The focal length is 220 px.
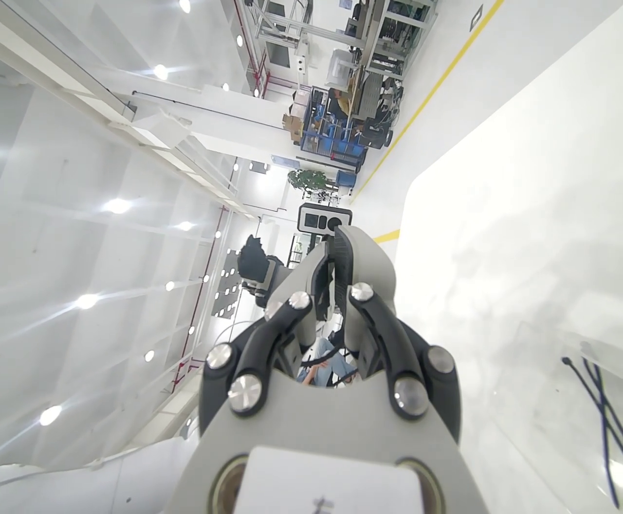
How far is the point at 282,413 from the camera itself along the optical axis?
56 millimetres

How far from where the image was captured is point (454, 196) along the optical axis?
384mm

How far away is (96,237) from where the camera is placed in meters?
3.770

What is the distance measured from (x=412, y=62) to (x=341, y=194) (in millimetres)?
3240

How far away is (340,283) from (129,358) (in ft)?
21.339

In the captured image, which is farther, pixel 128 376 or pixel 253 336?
pixel 128 376

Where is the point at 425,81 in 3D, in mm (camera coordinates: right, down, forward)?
(1095, -1825, 2483)

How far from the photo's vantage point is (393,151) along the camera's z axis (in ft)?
10.395

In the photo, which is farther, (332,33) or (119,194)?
(119,194)

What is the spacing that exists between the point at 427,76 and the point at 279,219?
18.891 feet

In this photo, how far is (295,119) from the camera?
4.515 m

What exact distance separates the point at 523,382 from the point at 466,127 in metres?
1.808

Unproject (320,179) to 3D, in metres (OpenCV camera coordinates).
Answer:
(-0.251, -1.560, 5.583)

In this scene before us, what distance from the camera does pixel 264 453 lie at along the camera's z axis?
4.8cm

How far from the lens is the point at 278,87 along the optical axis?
633.1 cm

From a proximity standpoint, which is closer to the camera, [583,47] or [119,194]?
[583,47]

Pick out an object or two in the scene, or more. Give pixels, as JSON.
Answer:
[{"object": "clear sheet", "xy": [559, 340]}]

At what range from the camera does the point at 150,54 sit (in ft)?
13.710
